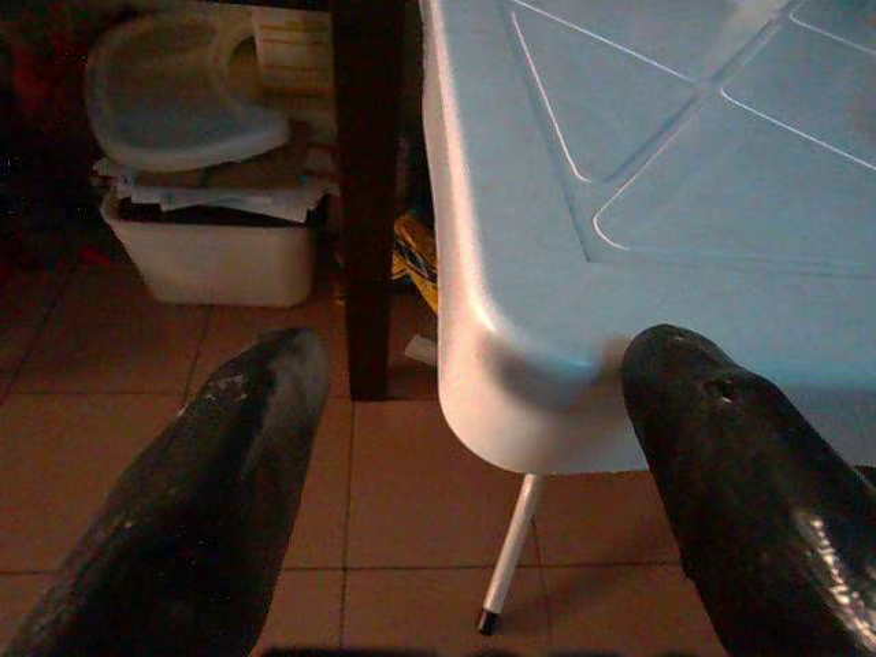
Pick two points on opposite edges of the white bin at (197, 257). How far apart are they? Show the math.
Physical size ≈ 29.4 cm
Endpoints: (124, 244), (312, 278)
Size in pixels = √((312 − 124)² + (278 − 244)²) = 191 px
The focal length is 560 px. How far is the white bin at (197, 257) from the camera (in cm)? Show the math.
Distance from the camera = focal length × physical size ÷ size in pixels = 560 × 29.4 ÷ 191 = 86.2 cm
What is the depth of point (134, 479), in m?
0.062
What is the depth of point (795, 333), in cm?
11.4
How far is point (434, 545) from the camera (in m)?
0.767
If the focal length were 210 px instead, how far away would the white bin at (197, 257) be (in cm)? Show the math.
Distance from the camera = focal length × physical size ÷ size in pixels = 210 × 29.4 ÷ 191 = 32.3 cm
